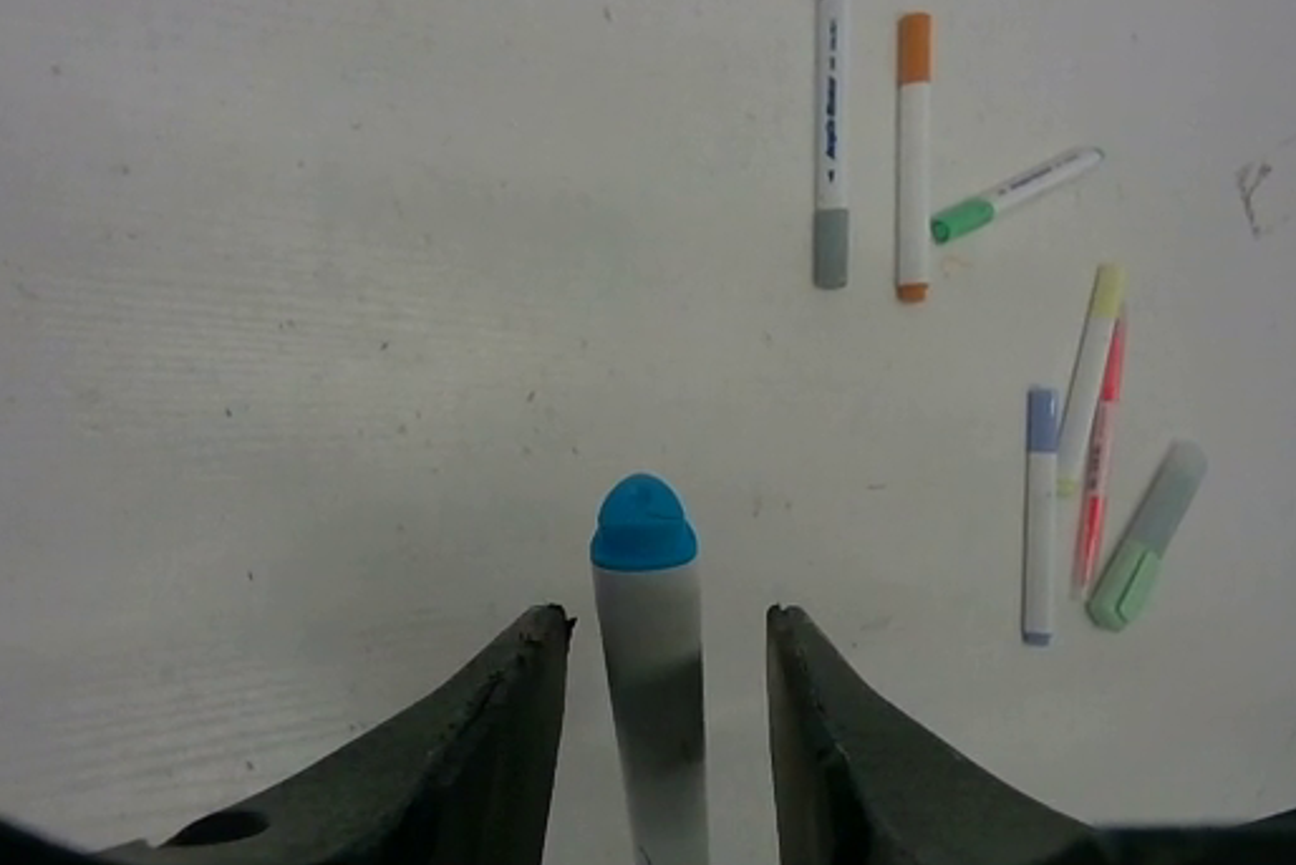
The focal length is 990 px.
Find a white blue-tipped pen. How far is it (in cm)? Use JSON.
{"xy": [646, 578], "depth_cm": 11.6}
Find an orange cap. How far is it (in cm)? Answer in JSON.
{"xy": [914, 29], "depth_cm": 42.0}
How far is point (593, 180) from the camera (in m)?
0.34
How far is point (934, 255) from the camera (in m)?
0.43
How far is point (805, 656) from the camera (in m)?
0.12
